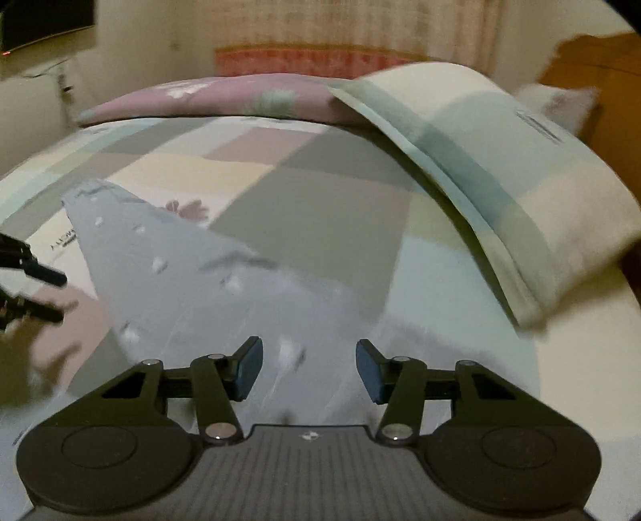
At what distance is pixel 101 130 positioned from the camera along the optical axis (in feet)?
2.739

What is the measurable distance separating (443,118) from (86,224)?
1.955 ft

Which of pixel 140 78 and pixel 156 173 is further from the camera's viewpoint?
pixel 140 78

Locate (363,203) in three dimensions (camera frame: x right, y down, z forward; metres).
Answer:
(0.075, -0.102, 0.410)

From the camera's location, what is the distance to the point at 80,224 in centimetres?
37.6

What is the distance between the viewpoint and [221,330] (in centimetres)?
24.6

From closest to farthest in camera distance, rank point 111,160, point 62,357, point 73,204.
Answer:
point 62,357, point 73,204, point 111,160

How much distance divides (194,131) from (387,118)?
19.18 inches

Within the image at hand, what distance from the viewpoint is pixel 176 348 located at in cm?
23.0

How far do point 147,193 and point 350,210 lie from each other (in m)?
0.337

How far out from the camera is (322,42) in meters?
1.723

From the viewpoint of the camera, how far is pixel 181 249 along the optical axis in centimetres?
32.9

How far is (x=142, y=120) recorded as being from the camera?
85.3 cm

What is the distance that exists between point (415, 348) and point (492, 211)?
19.6 centimetres

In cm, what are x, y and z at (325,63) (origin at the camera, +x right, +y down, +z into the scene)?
(11.3, -159.9, 183.8)

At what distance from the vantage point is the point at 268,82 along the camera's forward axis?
757mm

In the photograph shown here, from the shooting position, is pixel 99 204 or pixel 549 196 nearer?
pixel 549 196

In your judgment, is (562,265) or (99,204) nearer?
(562,265)

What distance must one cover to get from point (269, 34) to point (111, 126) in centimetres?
166.6

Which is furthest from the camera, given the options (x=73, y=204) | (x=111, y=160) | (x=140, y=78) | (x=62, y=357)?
(x=140, y=78)

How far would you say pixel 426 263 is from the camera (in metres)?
0.324

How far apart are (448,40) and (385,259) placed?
7.019ft

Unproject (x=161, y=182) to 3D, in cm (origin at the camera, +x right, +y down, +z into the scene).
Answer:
(-26.4, -16.4, 46.5)
